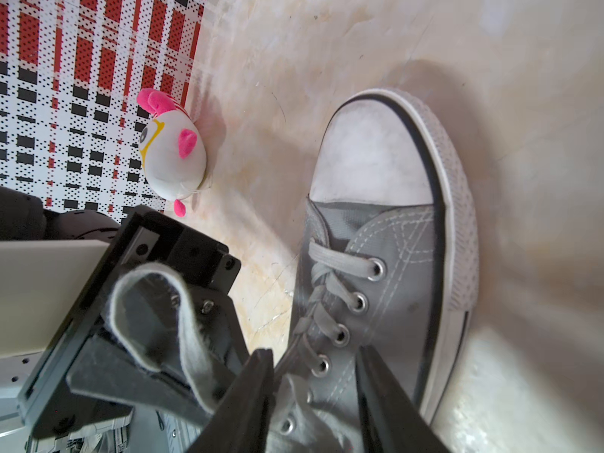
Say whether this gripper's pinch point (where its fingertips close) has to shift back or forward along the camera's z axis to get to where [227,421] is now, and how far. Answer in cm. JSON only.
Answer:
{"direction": "back", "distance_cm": 3.0}

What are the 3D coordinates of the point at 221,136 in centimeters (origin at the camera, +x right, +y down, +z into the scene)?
(-11.5, -12.1, 36.5)

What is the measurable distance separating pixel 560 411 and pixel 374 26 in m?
0.204

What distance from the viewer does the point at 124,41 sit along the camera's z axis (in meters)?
0.504

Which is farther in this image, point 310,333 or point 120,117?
point 120,117

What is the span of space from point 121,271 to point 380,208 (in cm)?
12.8

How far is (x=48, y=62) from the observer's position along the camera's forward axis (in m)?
0.463

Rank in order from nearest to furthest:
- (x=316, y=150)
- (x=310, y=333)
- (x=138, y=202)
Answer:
(x=310, y=333)
(x=316, y=150)
(x=138, y=202)

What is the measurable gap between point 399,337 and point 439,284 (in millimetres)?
26

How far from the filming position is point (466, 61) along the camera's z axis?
0.386 feet

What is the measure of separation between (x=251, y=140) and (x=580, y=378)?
29.2 cm

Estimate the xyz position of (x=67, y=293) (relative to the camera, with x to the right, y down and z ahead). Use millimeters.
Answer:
(-109, 29, 122)

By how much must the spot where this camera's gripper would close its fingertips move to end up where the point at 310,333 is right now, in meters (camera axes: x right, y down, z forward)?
(0.000, -0.004, 0.021)

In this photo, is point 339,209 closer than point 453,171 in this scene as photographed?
No

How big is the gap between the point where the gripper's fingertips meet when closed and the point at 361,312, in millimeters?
30

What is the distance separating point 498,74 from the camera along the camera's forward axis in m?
0.107

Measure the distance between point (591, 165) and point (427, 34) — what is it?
9.8 centimetres

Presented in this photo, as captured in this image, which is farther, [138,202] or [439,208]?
[138,202]

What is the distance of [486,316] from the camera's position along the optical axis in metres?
0.107

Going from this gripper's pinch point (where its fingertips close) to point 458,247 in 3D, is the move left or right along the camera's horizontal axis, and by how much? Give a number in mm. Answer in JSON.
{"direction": "right", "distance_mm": 56}

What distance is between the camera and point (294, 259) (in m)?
0.213

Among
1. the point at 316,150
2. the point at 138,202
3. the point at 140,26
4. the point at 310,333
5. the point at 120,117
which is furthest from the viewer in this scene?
the point at 138,202

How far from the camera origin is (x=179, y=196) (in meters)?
0.395

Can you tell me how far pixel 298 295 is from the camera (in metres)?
0.137

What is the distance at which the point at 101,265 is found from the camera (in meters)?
0.130

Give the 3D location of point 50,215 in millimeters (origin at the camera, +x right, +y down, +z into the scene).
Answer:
(-161, -6, 168)

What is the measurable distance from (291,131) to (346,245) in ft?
0.480
